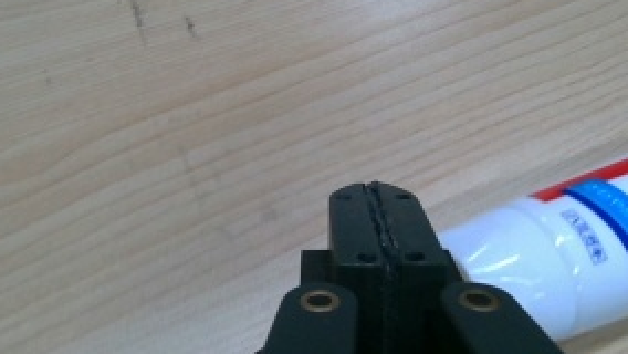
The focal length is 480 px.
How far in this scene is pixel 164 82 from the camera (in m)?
0.201

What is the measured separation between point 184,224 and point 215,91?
0.060 m

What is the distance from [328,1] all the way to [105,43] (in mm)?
101

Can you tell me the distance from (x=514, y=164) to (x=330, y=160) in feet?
0.222

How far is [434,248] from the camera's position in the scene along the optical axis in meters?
0.081

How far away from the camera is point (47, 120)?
0.192 meters

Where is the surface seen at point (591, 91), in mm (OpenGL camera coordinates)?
(112, 34, -193)

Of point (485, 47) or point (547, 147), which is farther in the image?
point (485, 47)

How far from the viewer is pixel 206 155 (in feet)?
0.596

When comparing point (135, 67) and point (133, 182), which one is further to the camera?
point (135, 67)

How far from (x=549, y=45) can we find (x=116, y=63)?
186 mm

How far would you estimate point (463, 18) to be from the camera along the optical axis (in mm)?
216

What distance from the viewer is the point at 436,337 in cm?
7.5

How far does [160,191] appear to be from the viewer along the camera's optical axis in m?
0.174

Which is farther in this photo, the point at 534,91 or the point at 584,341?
the point at 534,91

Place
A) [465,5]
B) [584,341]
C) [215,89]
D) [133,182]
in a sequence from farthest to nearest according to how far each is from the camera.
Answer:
[465,5], [215,89], [133,182], [584,341]

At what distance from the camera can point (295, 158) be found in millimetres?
180

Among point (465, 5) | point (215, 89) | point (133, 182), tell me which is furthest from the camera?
point (465, 5)

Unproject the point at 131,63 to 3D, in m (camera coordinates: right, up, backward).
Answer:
(-0.078, 0.048, -0.207)

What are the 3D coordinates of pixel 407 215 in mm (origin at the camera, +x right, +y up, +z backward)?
(18, -8, -93)

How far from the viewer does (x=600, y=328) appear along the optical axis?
145mm

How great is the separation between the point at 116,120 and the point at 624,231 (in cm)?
17.7

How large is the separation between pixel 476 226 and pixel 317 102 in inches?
3.53
